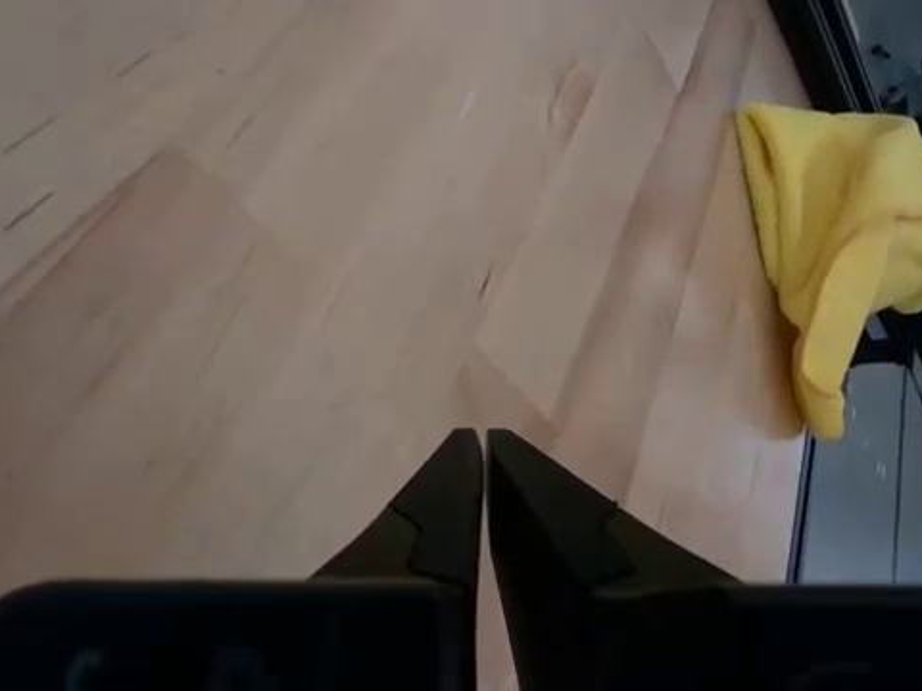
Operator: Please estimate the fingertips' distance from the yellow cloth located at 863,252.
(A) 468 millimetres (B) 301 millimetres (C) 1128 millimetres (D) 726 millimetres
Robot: B
